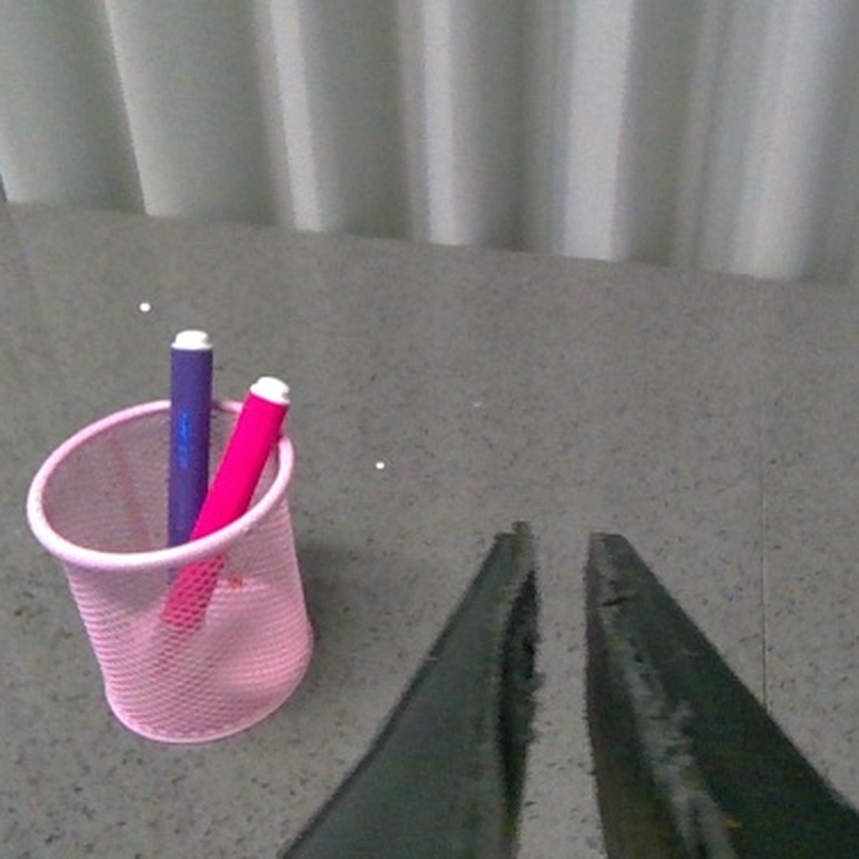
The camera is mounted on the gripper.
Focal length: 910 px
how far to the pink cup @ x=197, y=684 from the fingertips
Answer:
25.6 cm
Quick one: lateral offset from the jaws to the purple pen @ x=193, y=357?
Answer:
11.6 cm left
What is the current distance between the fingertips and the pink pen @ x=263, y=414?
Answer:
23.1 cm
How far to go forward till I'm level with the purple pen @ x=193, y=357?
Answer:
20.9 cm
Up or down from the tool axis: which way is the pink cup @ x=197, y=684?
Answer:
down
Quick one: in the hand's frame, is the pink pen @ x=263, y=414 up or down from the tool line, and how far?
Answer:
10.5 cm down
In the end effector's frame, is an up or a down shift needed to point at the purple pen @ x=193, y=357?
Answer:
down
